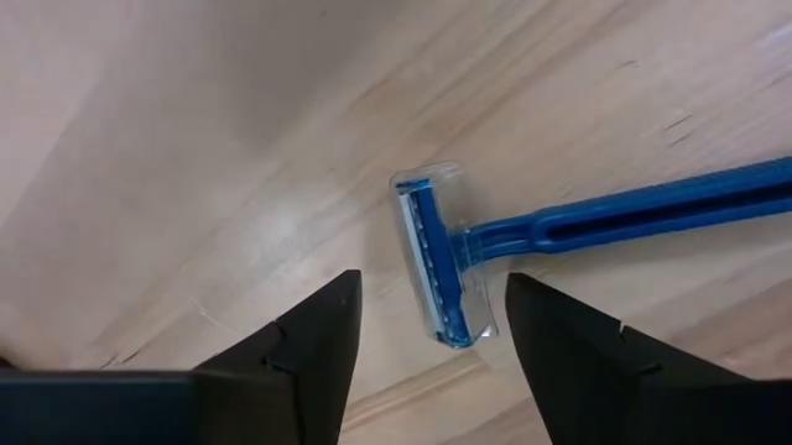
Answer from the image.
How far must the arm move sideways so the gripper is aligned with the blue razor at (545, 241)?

Right: 1.0 inches

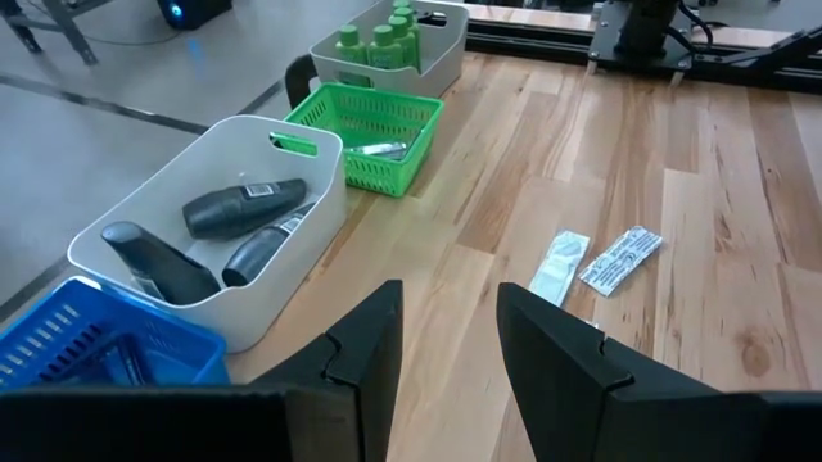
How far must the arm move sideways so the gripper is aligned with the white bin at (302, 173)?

Left: 4.8 inches

